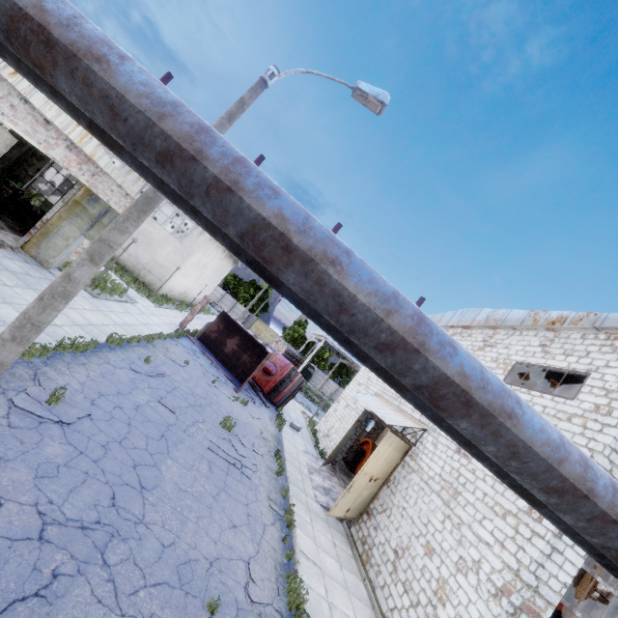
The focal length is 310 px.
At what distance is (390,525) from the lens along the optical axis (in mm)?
11453

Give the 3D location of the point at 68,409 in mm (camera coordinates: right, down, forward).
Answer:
(-5546, 2323, 7113)

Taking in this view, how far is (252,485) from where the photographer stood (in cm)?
1032

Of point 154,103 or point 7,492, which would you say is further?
point 7,492

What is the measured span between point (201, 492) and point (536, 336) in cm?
1289

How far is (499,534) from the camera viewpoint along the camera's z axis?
8.19m

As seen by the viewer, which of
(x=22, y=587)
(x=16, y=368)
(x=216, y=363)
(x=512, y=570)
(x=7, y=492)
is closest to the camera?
(x=22, y=587)

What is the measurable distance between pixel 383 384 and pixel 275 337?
165 ft

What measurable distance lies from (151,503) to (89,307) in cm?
1028

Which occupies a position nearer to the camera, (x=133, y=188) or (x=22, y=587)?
(x=22, y=587)

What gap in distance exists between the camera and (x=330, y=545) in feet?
34.9

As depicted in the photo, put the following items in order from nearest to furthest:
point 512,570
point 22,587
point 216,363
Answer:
point 22,587 < point 512,570 < point 216,363

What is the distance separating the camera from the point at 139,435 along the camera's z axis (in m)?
8.21

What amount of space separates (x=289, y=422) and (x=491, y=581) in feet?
46.9

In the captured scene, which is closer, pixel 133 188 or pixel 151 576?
pixel 151 576

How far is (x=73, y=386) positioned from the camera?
315 inches

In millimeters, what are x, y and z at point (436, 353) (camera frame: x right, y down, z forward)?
(1000, 351, 2414)

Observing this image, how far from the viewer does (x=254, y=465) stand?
1162 cm

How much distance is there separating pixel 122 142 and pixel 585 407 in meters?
11.8

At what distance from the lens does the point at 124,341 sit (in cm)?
1225

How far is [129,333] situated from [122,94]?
1424cm

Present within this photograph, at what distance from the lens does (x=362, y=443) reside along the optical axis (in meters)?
22.8

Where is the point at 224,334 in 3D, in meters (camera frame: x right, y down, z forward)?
(-6.24, 1.89, 22.81)
